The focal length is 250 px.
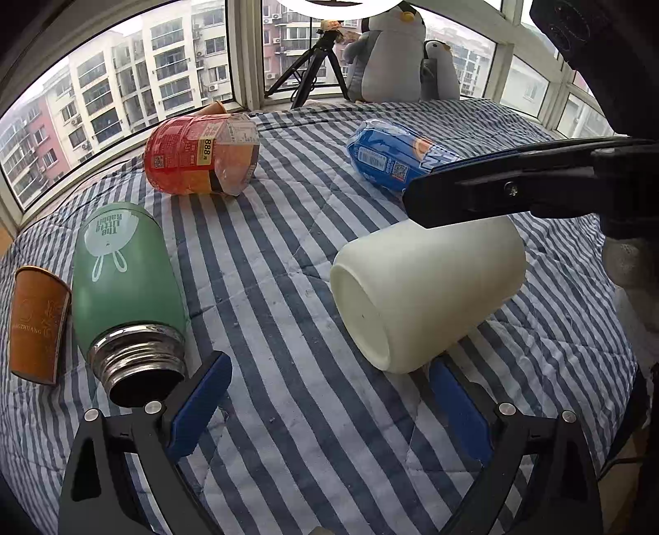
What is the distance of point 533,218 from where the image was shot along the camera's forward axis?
0.797 feet

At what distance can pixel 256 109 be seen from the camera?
435mm

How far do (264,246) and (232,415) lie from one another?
12.7 cm

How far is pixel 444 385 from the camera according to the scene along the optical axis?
0.10 m

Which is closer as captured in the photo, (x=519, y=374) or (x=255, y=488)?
(x=255, y=488)

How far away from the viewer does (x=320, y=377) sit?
0.452 feet

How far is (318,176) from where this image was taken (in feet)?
0.83

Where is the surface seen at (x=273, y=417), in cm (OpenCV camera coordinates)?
(-3.2, 7.5, 12.3)

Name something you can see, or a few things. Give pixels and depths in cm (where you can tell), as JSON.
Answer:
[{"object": "brown paper cup", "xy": [37, 325]}, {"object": "tripod", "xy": [313, 70], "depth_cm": 34.3}, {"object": "white cup", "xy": [428, 291], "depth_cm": 10.0}, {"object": "red-labelled clear jar", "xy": [202, 156]}, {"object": "green flask", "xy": [123, 280], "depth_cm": 9.6}, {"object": "striped blanket", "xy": [288, 452], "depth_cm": 11.1}]

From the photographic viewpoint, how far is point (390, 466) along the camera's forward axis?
4.22 inches

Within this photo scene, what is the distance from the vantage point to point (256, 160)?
243 millimetres

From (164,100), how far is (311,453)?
641 millimetres

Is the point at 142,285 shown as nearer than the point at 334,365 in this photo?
Yes

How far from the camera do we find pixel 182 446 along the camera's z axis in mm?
60

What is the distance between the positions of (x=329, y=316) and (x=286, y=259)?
0.06 metres

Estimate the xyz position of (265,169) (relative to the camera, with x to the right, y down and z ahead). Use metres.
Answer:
(-0.075, -0.126, 0.263)

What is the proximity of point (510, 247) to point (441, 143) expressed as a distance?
1.005 feet

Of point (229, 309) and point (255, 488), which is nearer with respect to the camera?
point (255, 488)
